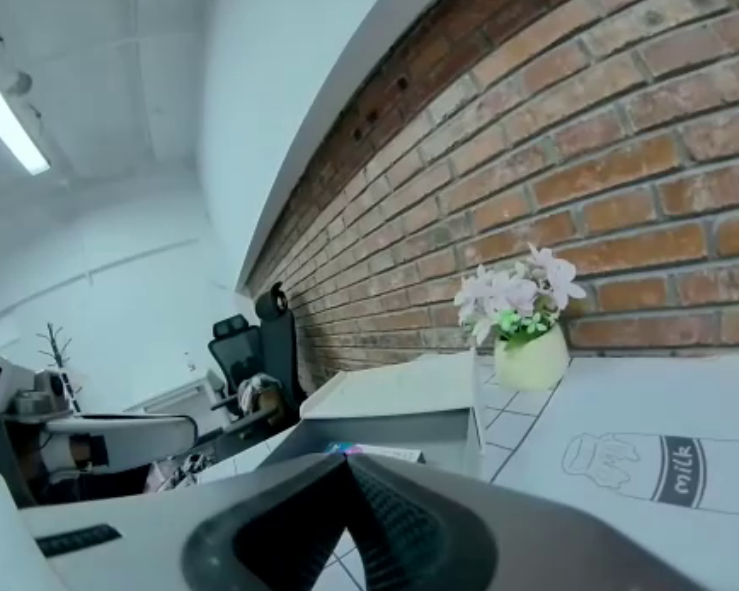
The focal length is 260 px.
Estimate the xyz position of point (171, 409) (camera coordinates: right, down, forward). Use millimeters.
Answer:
(-1731, 962, 1719)

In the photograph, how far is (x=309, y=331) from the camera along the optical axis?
1383mm

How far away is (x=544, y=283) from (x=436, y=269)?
27.4 cm

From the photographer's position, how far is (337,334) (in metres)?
1.110

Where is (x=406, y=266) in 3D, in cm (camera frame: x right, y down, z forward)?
(9.5, -7.6, 67.0)

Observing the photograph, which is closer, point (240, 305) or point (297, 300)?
point (297, 300)

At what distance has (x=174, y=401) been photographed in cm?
175.6

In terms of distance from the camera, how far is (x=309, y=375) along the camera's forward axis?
5.404 ft

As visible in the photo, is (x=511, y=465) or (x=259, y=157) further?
(x=259, y=157)

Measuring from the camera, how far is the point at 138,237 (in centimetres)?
213.7

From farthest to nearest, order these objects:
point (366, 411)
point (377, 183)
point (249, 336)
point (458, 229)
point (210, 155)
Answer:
point (249, 336) > point (210, 155) > point (377, 183) > point (458, 229) > point (366, 411)

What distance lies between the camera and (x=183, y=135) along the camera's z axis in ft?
7.088

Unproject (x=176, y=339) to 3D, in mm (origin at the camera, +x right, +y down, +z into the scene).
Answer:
(-1920, 398, 2122)

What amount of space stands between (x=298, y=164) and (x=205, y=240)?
7.643ft

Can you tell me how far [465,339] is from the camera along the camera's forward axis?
57.3 centimetres

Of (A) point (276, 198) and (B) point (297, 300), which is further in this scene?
(B) point (297, 300)

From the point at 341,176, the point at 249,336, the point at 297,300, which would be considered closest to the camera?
the point at 341,176

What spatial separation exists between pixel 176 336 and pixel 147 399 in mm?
682

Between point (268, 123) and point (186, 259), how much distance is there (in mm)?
2277

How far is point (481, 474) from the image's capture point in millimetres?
218

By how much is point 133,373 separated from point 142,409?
0.421 m

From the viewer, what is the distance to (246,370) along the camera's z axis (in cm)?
215.4

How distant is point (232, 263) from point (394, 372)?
6.806 feet
